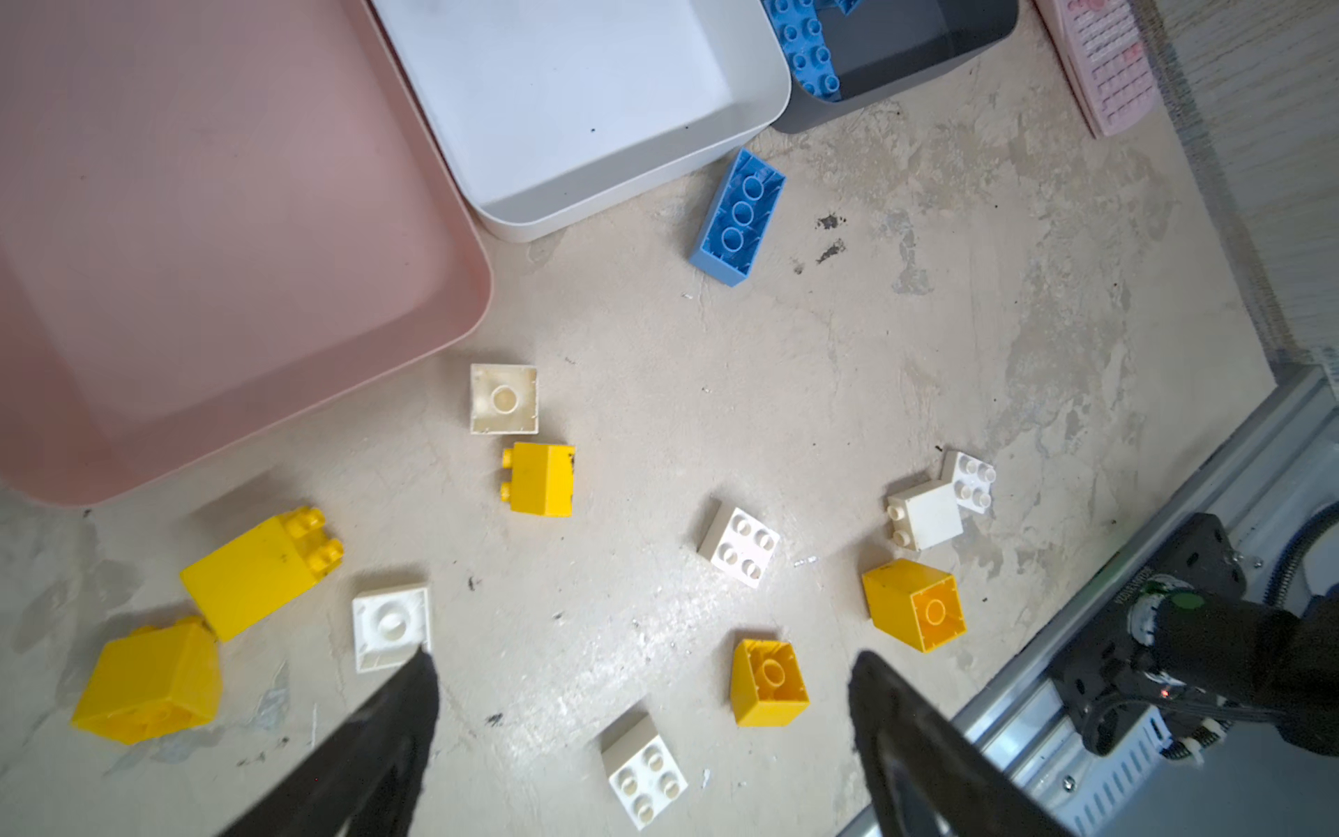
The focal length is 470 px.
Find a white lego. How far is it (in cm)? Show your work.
Pixel: (648, 782)
Opposite edges: (614, 791), (672, 756)
Size in the image = sqrt((672 - 614)^2 + (791 - 756)^2) = 68 px
Actual size ≈ 3.2 cm
Distance from the camera = focal length * actual size / size in the image = 470 * 3.2 / 68 = 22.1 cm
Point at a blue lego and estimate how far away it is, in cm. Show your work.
Pixel: (736, 222)
Opposite edges: (714, 278), (760, 160)
Size in the image = sqrt((760 - 714)^2 + (278 - 160)^2) = 127 px
Actual size ≈ 7.1 cm
Distance from the camera = focal length * actual size / size in the image = 470 * 7.1 / 127 = 26.3 cm
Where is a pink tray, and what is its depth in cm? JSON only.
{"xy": [244, 251], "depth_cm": 21.9}
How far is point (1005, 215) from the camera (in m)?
0.344
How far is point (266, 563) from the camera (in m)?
0.192
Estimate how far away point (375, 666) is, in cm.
21.5
